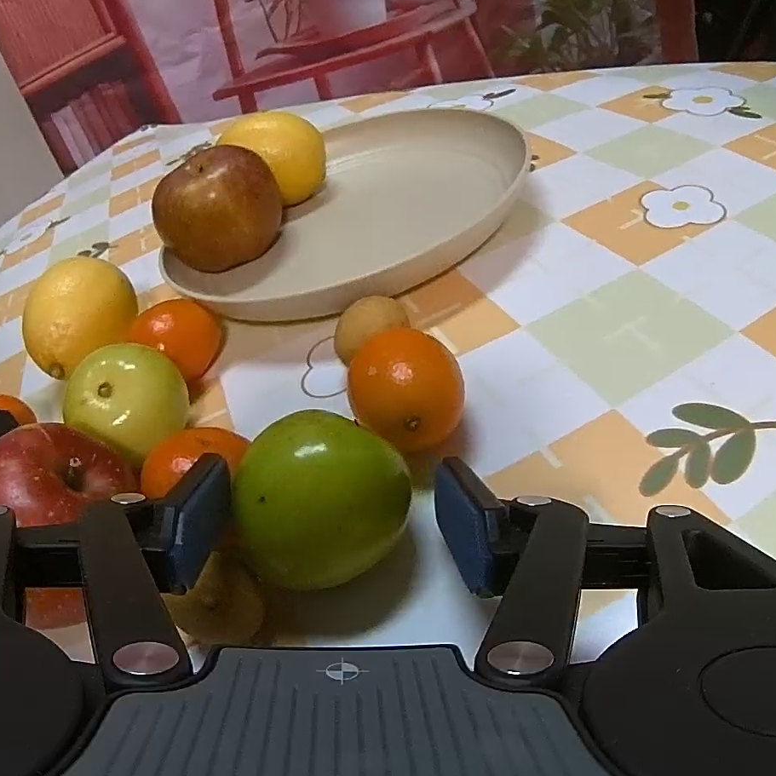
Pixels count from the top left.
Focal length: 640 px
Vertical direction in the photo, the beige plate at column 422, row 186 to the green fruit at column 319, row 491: down.
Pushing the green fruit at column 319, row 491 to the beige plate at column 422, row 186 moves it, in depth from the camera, farther
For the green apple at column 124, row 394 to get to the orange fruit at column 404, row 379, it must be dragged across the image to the right.
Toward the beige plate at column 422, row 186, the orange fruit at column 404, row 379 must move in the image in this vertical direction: up.
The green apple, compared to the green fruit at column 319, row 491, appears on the left side in the image.
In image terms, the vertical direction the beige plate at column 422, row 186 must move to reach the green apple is down.
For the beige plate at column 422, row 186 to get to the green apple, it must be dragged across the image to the left.
